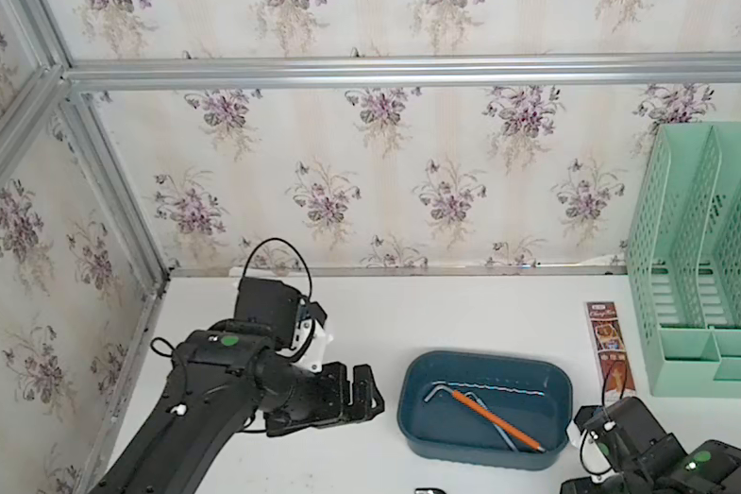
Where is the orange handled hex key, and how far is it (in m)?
(458, 394), 1.050 m
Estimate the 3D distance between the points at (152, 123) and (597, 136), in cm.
68.6
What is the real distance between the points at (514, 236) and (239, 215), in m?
0.48
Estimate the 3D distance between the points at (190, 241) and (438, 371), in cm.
53.0
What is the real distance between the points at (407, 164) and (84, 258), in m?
0.52
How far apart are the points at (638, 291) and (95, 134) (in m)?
0.89
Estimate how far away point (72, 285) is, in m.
1.03
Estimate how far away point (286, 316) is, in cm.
70.8
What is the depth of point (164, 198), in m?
1.15
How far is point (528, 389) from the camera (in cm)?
106.4
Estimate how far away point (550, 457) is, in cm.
97.5
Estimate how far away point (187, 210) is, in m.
1.17
